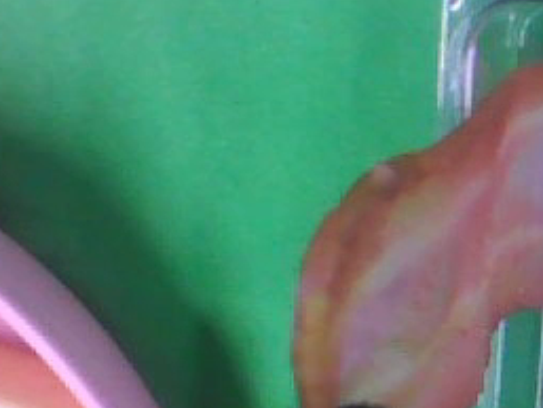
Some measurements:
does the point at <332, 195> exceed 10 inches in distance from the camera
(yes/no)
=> No.
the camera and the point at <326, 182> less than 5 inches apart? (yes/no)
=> No.
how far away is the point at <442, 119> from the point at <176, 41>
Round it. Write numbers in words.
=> Two inches.
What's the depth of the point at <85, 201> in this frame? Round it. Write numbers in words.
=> Eight inches.
